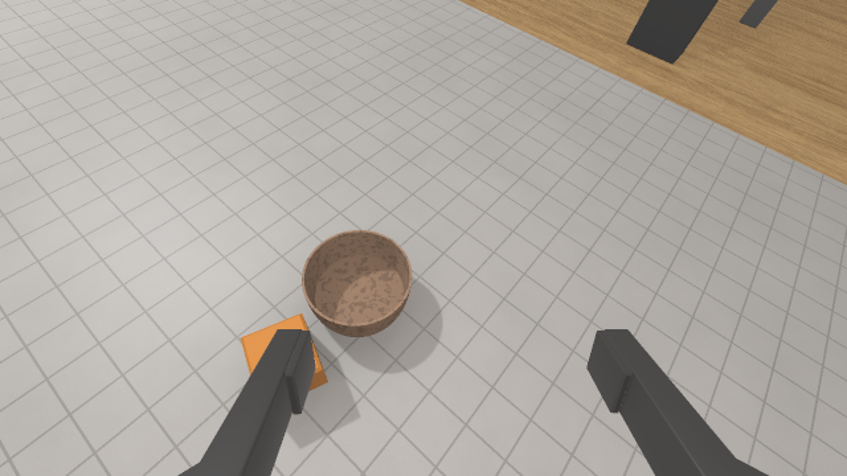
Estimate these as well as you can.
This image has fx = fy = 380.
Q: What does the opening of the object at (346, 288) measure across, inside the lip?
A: 5cm
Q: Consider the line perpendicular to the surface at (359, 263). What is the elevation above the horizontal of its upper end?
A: 90 deg
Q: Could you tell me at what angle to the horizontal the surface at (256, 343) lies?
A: 0 deg
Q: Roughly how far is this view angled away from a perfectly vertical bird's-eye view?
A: 35 deg
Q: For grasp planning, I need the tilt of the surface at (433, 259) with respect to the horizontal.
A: 0 deg
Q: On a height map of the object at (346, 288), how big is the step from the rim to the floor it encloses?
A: 2cm
